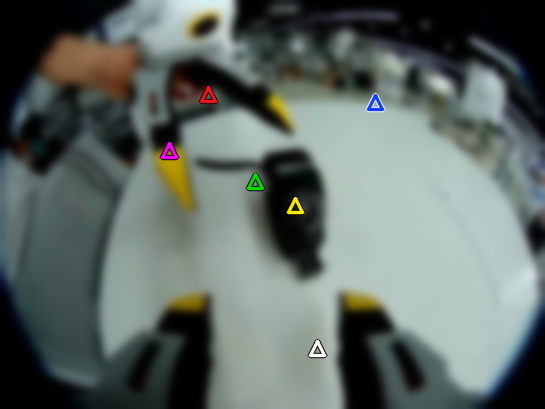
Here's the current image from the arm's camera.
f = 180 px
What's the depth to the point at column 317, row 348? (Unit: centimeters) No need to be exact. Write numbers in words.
Twelve centimetres.

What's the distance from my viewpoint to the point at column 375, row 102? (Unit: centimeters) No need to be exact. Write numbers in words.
Two hundred eighty-nine centimetres.

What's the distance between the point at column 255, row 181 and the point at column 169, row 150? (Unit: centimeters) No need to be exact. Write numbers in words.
Fifteen centimetres.

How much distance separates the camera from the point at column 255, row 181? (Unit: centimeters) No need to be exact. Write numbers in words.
Twenty-five centimetres.

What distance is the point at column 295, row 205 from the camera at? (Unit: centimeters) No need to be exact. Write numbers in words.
Thirteen centimetres.

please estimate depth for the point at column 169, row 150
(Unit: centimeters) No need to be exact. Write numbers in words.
Eleven centimetres.

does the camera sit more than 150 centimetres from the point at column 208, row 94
No.

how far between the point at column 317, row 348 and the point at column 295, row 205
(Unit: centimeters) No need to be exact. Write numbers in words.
Thirteen centimetres.

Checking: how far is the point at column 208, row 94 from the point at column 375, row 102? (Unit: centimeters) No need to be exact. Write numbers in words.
Three hundred sixty-four centimetres.

